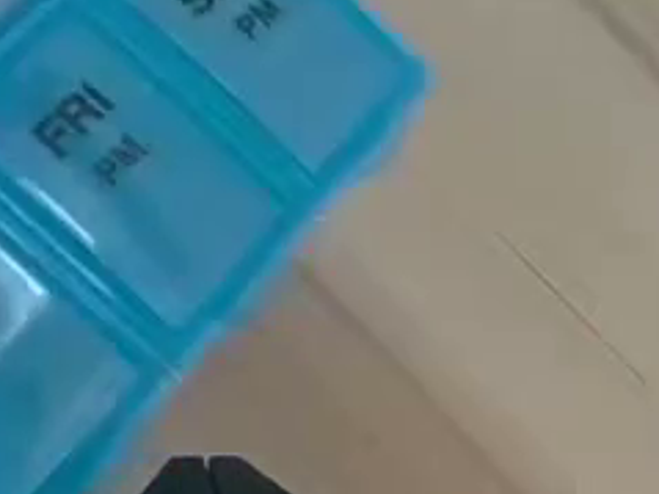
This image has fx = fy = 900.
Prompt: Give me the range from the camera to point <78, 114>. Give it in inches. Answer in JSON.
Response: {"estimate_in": 4.1}

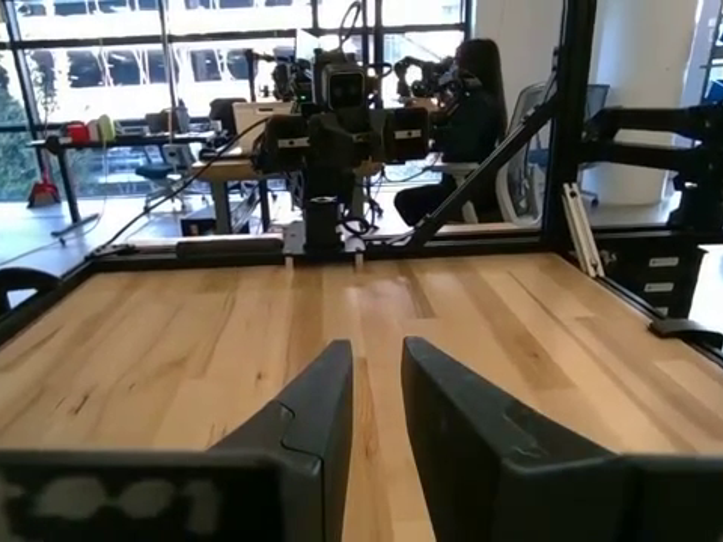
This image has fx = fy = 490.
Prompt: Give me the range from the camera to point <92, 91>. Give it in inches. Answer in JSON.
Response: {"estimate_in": 151.6}

